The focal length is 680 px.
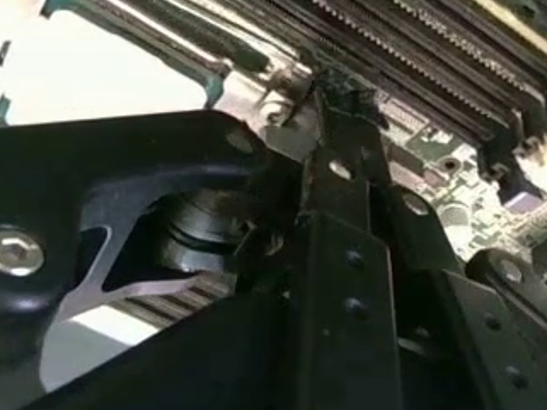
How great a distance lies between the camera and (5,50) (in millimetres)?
151

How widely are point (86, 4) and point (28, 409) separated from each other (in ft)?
0.329

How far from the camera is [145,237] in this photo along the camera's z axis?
108mm

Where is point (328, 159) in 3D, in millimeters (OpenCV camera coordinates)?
(10, -9, 126)

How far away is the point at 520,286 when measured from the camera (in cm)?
11.3

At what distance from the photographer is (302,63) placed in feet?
0.501

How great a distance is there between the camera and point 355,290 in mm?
86

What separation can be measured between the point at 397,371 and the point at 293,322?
1.3cm

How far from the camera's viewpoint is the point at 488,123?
15.2 cm

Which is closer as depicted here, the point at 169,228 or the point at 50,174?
the point at 50,174

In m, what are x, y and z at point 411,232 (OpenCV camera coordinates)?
(0.023, 0.005, 0.114)

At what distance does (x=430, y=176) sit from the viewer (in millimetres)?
170

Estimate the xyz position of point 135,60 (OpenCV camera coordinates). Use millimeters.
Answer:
(-30, -32, 148)

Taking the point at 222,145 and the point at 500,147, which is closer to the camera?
the point at 222,145

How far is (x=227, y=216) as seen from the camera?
0.110 meters

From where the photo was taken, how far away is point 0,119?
0.548 feet

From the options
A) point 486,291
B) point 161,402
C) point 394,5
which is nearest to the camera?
point 161,402

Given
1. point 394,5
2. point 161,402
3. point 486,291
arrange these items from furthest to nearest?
point 394,5
point 486,291
point 161,402

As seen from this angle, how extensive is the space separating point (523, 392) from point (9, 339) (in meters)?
0.058

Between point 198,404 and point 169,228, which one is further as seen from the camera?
point 169,228

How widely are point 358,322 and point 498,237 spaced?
0.113 m

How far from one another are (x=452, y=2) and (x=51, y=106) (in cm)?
9.4

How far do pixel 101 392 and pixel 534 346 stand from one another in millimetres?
69
